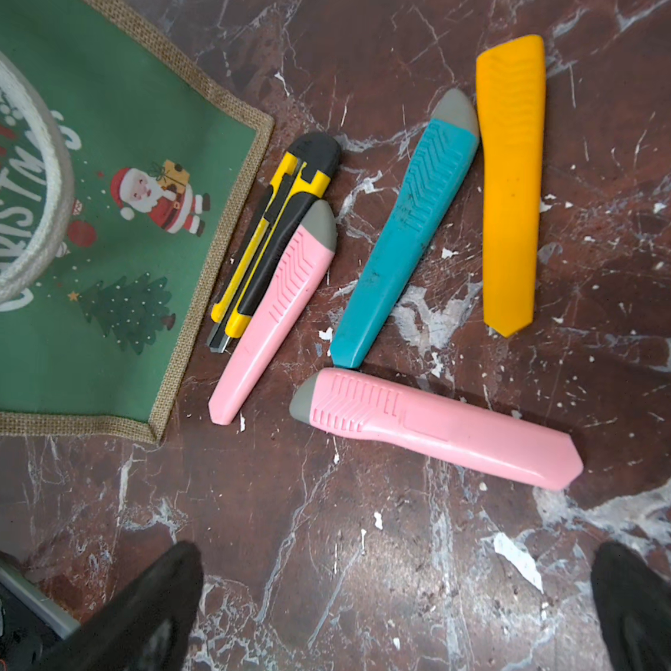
Horizontal move in the image needed to bring the orange knife @ (511, 179) to the teal knife @ (405, 227): left.
The answer for where the pouch is vertically in the image relative to the pink knife @ (440, 430) is up.
Shifting the orange knife @ (511, 179) onto where the pink knife @ (440, 430) is means going, along the camera's axes, 3.5 cm left, 11.5 cm down and 0.1 cm forward.
To place the orange knife @ (511, 179) at the pouch, the robot would have to move it horizontally to the left in the image.
